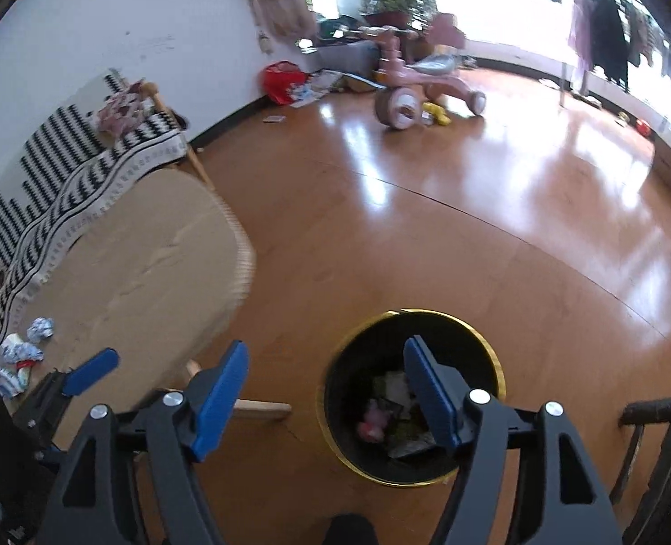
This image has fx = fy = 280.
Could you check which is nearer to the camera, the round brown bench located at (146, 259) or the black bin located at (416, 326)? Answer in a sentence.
Comparing the round brown bench located at (146, 259) with the black bin located at (416, 326), the nearer to the camera is the round brown bench.
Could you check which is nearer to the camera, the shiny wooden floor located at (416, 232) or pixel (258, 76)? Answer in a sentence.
Comparing the shiny wooden floor located at (416, 232) with pixel (258, 76), the nearer to the camera is the shiny wooden floor located at (416, 232).
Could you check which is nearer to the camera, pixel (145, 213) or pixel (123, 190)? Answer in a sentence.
Comparing pixel (145, 213) with pixel (123, 190), the nearer to the camera is pixel (145, 213).
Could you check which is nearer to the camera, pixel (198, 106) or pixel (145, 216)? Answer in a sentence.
Comparing pixel (198, 106) with pixel (145, 216), the nearer to the camera is pixel (145, 216).
